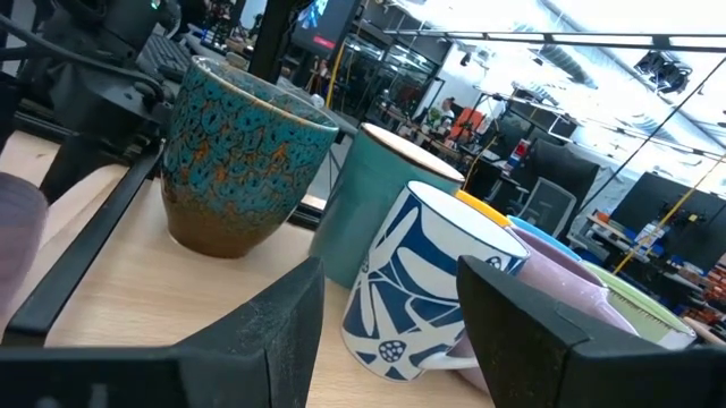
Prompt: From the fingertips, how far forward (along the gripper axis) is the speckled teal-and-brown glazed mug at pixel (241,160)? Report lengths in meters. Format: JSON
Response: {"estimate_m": 0.103}

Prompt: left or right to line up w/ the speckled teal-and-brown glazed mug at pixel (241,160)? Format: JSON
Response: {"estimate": "left"}

